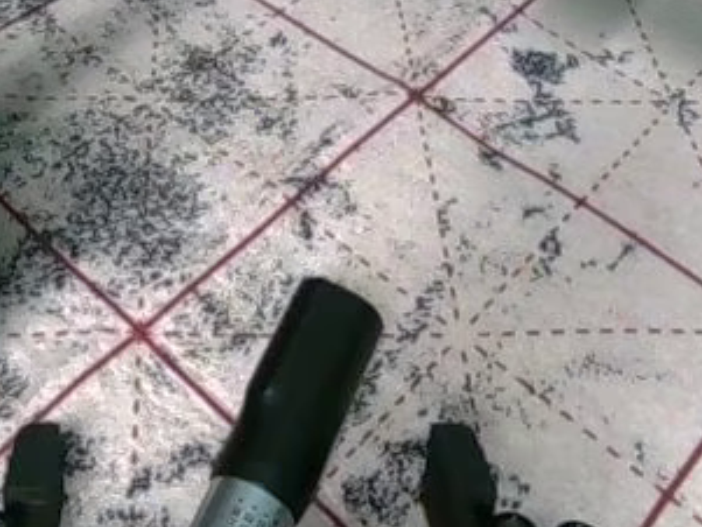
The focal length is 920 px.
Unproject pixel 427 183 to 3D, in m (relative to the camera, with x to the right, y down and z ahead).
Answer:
(0.018, -0.020, 0.225)

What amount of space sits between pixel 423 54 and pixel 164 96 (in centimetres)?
7.2

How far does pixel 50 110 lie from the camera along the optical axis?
0.727 ft

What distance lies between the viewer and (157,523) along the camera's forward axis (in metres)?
0.17

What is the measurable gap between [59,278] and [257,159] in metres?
0.06

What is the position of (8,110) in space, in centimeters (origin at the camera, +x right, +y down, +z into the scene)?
(-8.6, -3.8, 22.0)

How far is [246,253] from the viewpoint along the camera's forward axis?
8.11 inches

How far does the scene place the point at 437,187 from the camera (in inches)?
8.84

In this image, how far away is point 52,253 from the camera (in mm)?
198

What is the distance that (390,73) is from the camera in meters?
0.24

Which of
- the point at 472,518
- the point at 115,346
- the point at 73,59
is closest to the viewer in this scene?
the point at 472,518

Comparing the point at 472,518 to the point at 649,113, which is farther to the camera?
the point at 649,113

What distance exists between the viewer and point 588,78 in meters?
0.25

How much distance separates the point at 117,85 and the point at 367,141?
66 mm

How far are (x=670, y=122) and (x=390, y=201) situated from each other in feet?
0.26

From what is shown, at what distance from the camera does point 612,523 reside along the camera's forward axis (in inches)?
7.30

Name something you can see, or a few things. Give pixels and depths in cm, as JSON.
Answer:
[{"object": "table", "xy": [581, 211], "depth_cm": 22.7}]

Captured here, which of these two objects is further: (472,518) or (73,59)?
(73,59)
